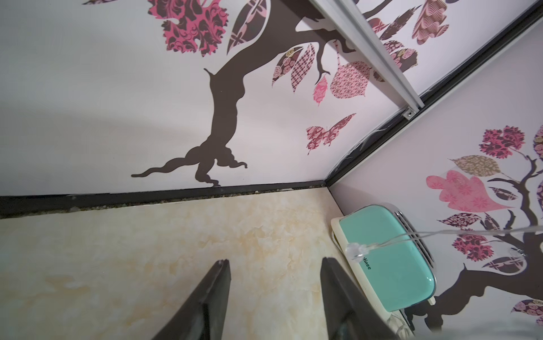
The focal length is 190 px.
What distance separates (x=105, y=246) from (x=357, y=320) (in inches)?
14.61

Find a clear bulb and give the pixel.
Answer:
(357, 249)

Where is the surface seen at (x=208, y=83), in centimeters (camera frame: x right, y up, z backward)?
(-10.0, 11.5, -29.2)

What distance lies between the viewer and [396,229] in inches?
20.98

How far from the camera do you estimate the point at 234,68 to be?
0.294m

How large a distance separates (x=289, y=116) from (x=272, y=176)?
24.7cm

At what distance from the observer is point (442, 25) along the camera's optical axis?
1.363ft

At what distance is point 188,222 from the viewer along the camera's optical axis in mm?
388

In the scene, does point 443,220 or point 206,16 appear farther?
point 443,220

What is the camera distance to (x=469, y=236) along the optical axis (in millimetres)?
576

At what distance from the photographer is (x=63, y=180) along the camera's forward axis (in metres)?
0.295

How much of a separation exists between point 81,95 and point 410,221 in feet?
2.933

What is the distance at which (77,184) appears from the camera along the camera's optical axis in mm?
311

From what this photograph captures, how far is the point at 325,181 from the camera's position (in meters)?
0.916

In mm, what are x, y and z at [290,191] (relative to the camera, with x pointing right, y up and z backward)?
(60, -91, -663)

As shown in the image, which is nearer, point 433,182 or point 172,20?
point 172,20

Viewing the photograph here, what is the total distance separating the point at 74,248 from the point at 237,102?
1.042ft

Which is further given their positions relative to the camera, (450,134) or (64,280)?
(450,134)
